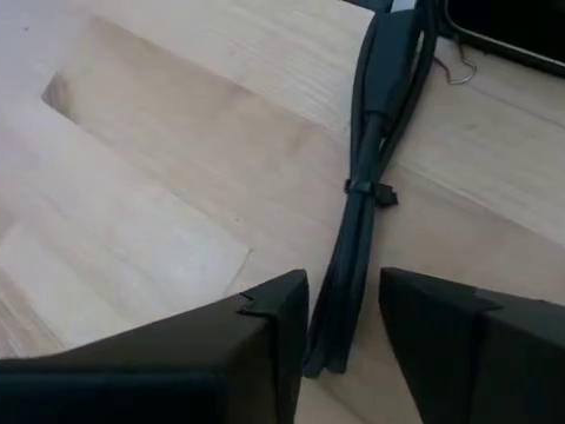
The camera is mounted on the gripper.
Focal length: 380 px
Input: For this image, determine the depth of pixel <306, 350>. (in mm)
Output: ~107 millimetres
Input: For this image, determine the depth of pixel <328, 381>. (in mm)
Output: ~109 millimetres
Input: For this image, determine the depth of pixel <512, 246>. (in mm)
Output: ~100 millimetres
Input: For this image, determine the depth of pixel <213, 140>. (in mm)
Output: ~146 millimetres
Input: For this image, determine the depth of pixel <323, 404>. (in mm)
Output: ~109 millimetres
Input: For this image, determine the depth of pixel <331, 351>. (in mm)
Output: ~106 millimetres
